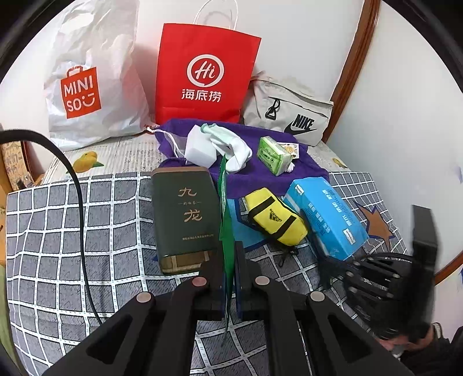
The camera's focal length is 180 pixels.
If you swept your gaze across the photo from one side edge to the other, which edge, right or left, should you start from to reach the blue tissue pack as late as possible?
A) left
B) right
A
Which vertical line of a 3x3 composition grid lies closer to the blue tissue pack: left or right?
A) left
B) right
B
